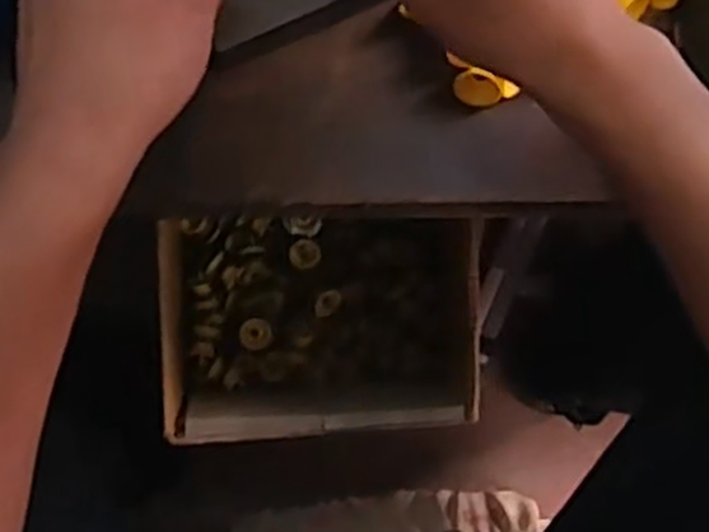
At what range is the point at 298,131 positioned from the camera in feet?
1.456

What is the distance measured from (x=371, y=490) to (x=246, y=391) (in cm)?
20.7

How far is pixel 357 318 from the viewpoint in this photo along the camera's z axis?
2.426 feet

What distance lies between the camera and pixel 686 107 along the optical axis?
0.335 meters

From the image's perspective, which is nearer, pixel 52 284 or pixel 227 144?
pixel 52 284

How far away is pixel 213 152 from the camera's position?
1.443ft

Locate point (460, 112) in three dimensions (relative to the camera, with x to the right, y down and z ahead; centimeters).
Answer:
(5.3, -7.8, 45.0)

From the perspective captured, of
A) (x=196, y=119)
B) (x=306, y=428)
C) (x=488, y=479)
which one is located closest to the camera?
(x=196, y=119)

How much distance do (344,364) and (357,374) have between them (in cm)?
1.5

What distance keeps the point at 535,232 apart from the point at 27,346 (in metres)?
0.624

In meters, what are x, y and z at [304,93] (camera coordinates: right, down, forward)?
(-0.024, -0.085, 0.443)

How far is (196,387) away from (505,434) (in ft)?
1.065

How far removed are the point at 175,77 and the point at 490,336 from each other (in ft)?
2.018

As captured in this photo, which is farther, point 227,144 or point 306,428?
point 306,428

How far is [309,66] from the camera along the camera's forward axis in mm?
444

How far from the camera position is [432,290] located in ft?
2.459

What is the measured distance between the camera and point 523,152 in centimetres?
45.9

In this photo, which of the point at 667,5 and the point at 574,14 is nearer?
the point at 574,14

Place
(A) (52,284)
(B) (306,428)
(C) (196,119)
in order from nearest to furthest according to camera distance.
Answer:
(A) (52,284), (C) (196,119), (B) (306,428)

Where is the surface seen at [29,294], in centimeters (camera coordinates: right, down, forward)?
(-10.7, 0.9, 29.8)

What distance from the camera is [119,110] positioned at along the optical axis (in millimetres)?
300

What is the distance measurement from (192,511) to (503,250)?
1.250 ft

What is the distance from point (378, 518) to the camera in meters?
0.785
